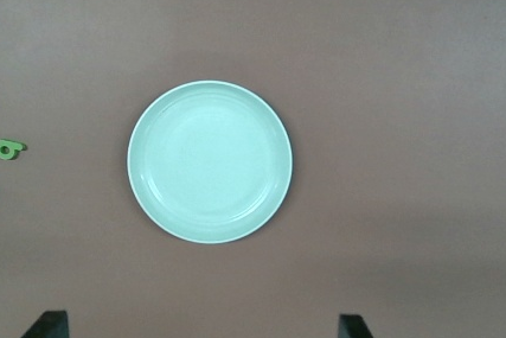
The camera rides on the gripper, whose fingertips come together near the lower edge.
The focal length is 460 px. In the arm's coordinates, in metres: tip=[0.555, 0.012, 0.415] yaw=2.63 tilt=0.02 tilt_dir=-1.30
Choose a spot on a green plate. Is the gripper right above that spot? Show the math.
Green plate: at (210, 161)
Spot straight below the gripper: (230, 171)
Offset right in the picture: about -0.025 m
Offset up in the picture: about 0.012 m
Picture right, in the arm's axes = (cos(yaw), sin(yaw)) = (cos(2.63), sin(2.63)) = (-0.872, 0.490)
Picture up, in the arm's axes = (-sin(yaw), cos(yaw)) = (-0.490, -0.872)
Move = offset right * picture right + offset up * picture up = -0.025 * (-0.872, 0.490) + 0.012 * (-0.490, -0.872) = (0.016, -0.023) m
New position = tip + move = (0.555, 0.012) + (0.016, -0.023) = (0.571, -0.011) m
Length of the move = sqrt(0.016^2 + (-0.023)^2) = 0.028 m
Lined up (within 0.02 m)? 0.028 >= 0.02, so no
